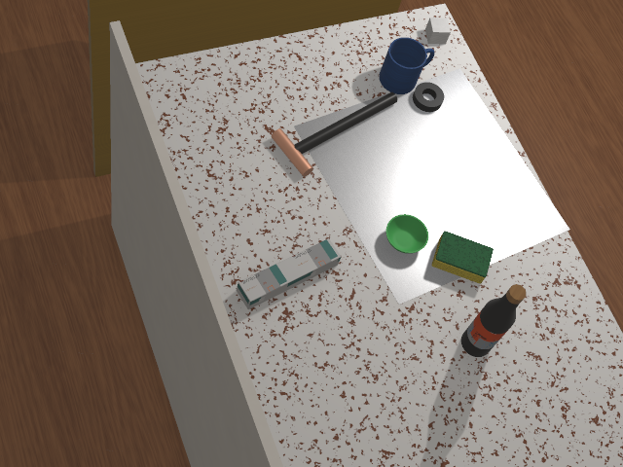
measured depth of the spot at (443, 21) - 2.2 metres.
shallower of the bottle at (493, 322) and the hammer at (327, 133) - The bottle.
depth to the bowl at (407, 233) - 2.0 metres.
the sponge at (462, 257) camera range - 2.0 metres.
